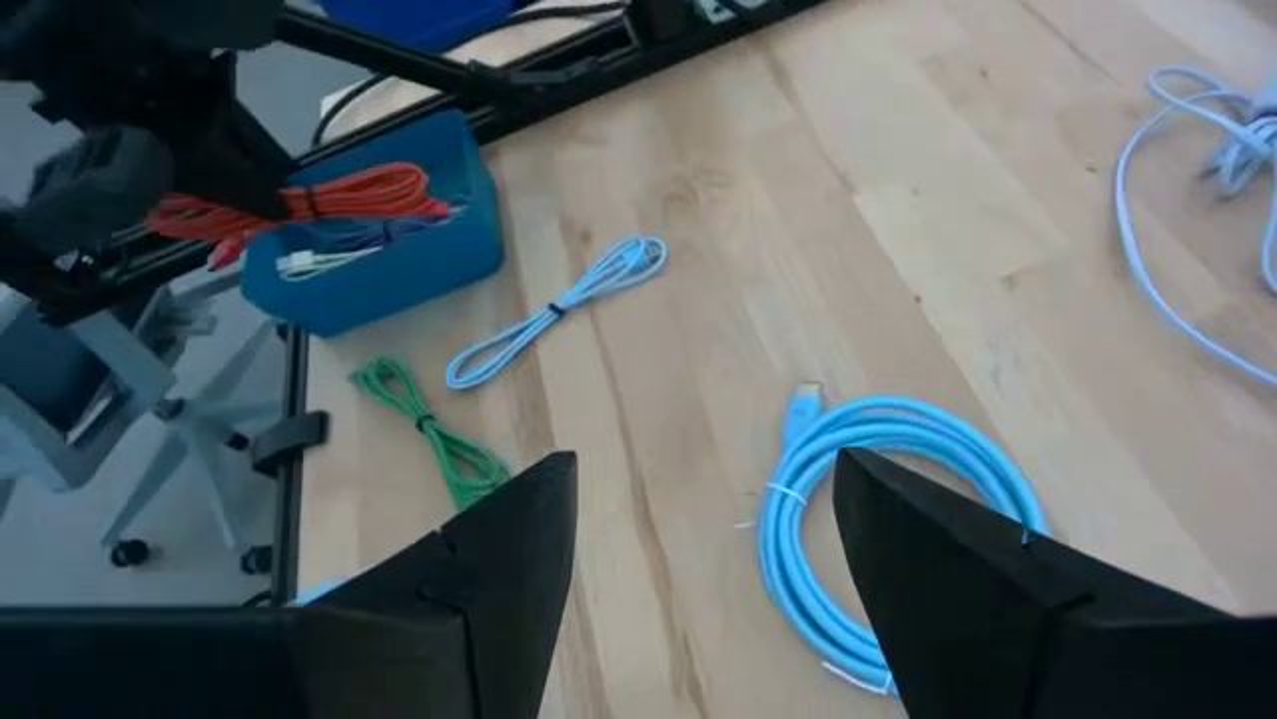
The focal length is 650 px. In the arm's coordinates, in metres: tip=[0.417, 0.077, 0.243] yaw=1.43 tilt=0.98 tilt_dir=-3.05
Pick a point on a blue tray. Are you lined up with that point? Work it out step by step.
Blue tray: pixel (410, 260)
Going straight down, the gripper lands at: (825, 670)
Error right in the image: about -0.244 m
Error up in the image: about 0.266 m
Image right, in the arm's axes = (cos(yaw), sin(yaw)) = (cos(1.43), sin(1.43)) = (0.140, 0.990)
Image up, in the arm's axes = (-sin(yaw), cos(yaw)) = (-0.990, 0.140)
Move = error right * image right + error up * image up = -0.244 * (0.140, 0.990) + 0.266 * (-0.990, 0.140) = (-0.298, -0.204) m
Goal = tip + move = (0.417, 0.077) + (-0.298, -0.204) = (0.119, -0.127) m
Distance to move = sqrt((-0.298)^2 + (-0.204)^2) = 0.361 m
Lined up (within 0.02 m)? 0.361 >= 0.02, so no
